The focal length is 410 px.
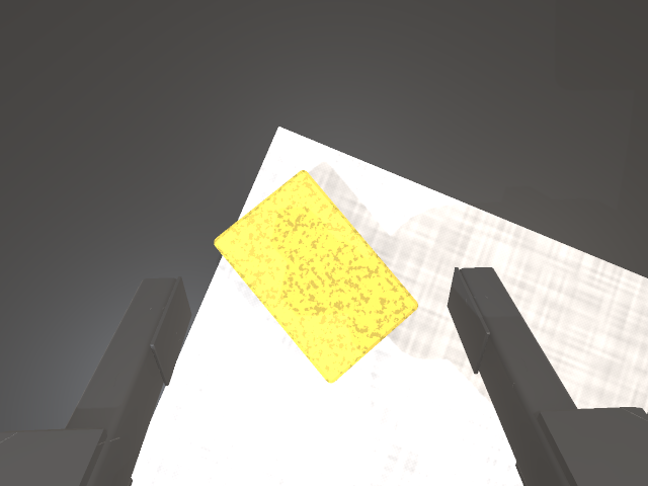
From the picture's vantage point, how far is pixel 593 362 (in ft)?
0.839

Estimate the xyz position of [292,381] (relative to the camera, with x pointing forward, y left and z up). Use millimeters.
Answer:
(244, 19, -82)

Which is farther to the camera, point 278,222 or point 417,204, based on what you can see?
point 417,204

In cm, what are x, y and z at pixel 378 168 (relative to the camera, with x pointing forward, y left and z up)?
(26.0, -3.4, 4.7)

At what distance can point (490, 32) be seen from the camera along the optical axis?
274mm

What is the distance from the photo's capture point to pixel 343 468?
0.790 ft

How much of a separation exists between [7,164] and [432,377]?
286mm

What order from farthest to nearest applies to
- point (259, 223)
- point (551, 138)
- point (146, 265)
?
point (551, 138) > point (146, 265) > point (259, 223)

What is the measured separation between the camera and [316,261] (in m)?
0.220

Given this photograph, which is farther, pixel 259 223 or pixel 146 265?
pixel 146 265

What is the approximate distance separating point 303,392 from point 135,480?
0.347 ft

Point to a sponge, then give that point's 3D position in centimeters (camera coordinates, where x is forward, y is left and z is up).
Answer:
[316,275], at (21.9, 0.4, -1.8)

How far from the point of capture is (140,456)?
0.235m

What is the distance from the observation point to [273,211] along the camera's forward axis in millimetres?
221

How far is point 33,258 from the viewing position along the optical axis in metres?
0.242

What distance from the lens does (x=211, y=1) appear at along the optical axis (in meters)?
0.265

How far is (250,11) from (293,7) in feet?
0.090
